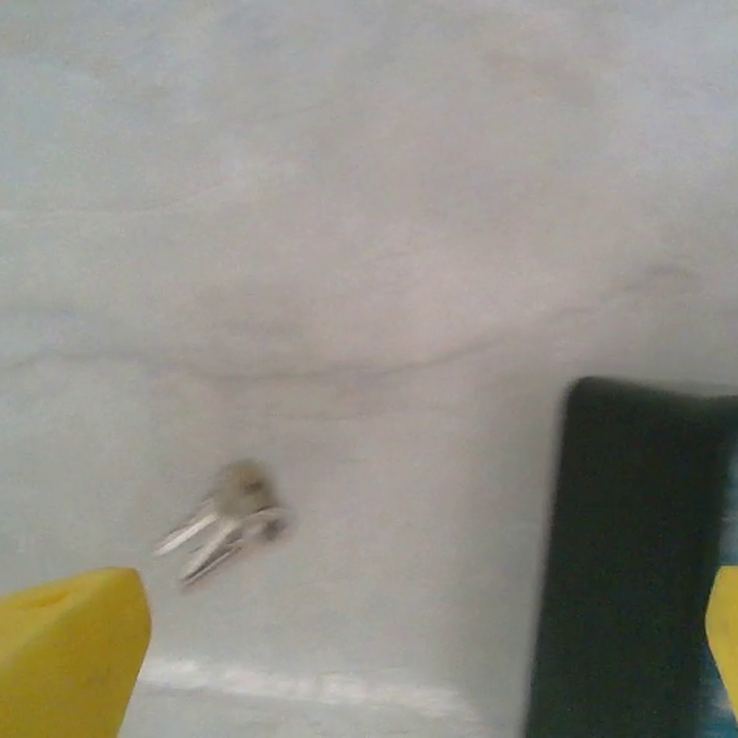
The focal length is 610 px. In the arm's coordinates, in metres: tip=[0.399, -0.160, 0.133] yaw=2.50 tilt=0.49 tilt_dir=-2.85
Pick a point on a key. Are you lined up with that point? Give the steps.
Key: at (225, 525)
Where the gripper would land: (323, 455)
Gap right in the picture ≈ -0.032 m
Gap up in the picture ≈ -0.021 m
Picture right, in the arm's axes = (cos(yaw), sin(yaw)) = (cos(2.50), sin(2.50)) = (-0.801, 0.598)
Picture up, in the arm's axes = (-sin(yaw), cos(yaw)) = (-0.598, -0.801)
Move = gap right · picture right + gap up · picture up = -0.032 · (-0.801, 0.598) + (-0.021) · (-0.598, -0.801) = (0.038, -0.002) m
Goal = tip + move = (0.399, -0.160) + (0.038, -0.002) = (0.437, -0.162) m
Distance to move = √(0.038² + (-0.002)²) = 0.038 m
Lined up (within 0.02 m)? 0.038 ≥ 0.02, so no
